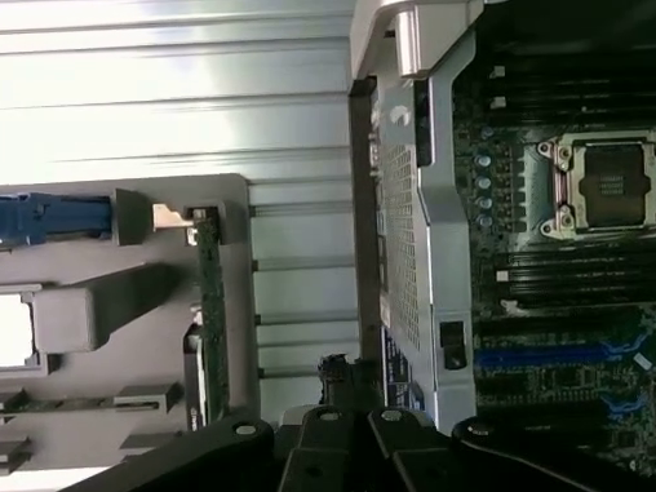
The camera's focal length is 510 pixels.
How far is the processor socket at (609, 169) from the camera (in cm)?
35.1
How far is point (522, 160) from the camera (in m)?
0.348
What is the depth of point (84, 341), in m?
0.224
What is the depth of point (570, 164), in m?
0.350
